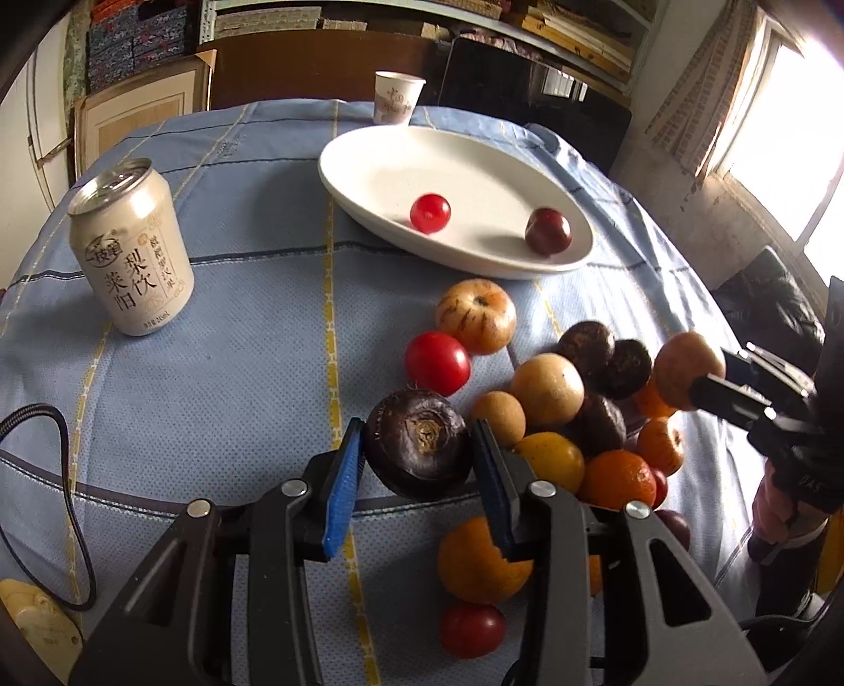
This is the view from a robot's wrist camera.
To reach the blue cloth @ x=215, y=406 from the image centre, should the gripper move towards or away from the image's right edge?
Away from
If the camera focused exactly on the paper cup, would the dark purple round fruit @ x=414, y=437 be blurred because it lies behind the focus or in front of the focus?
In front of the focus
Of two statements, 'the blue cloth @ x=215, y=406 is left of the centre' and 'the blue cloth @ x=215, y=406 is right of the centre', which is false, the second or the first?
The second
